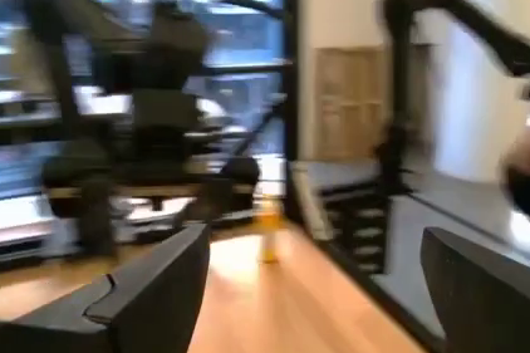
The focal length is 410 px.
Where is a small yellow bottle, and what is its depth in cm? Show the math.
Pixel: (274, 220)
Endpoints: (269, 196), (269, 263)
Size in pixels = 263 - 196 = 67 px
Real size ≈ 10.8 cm
Depth = focal length * real size / size in pixels = 410 * 10.8 / 67 = 66.1 cm
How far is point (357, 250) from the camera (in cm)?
87.6
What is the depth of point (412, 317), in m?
0.514
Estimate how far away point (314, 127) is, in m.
3.829
